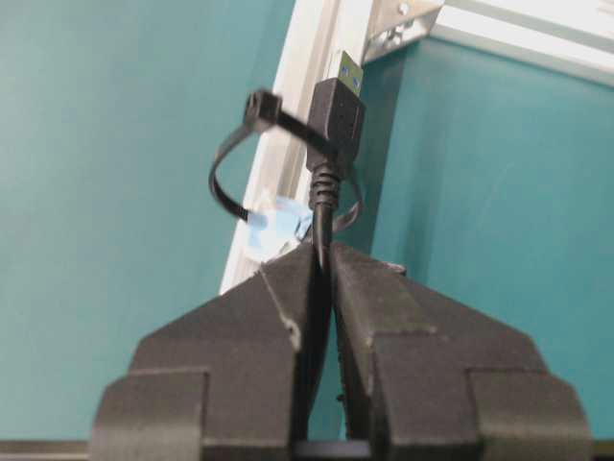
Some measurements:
Prompt: What's the depth of the plug @ column 338, row 101 in this frame?
Response: About 158 mm from the camera.

Prompt: How far away does the point at column 535, row 114 sit from the point where this was shot?
Response: Its depth is about 267 mm.

Prompt: How far away does the point at column 362, row 283 sit from the point where this was shot?
Response: It's 117 mm away.

Prompt: The plug @ column 338, row 101 to the point at column 369, row 269, how far?
Response: Around 51 mm, point to point.

